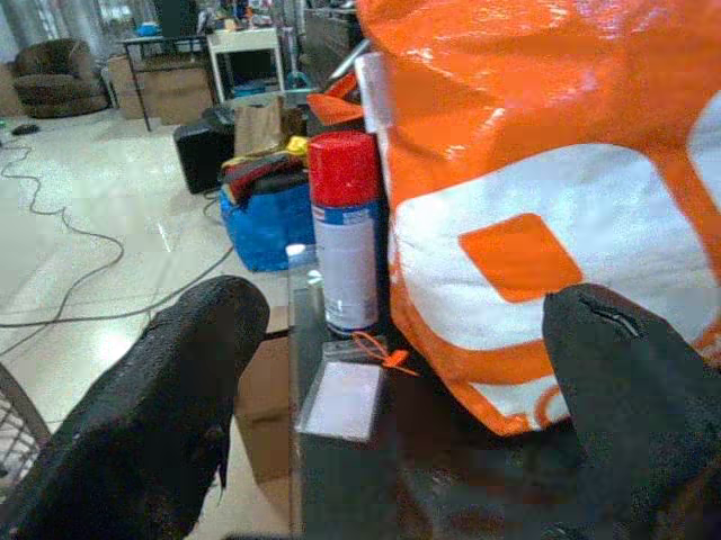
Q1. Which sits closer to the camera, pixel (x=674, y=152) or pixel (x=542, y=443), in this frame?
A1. Pixel (x=674, y=152).

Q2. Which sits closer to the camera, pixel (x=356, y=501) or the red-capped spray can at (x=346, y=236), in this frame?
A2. Pixel (x=356, y=501).

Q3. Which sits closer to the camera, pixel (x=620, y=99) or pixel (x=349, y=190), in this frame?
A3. Pixel (x=620, y=99).

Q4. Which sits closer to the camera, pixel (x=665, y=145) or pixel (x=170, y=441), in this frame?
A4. Pixel (x=170, y=441).

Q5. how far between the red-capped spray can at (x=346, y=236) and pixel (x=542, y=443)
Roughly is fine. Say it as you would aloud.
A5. Twenty-two centimetres.

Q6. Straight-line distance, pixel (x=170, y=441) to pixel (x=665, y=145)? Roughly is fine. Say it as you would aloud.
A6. Twenty-eight centimetres.

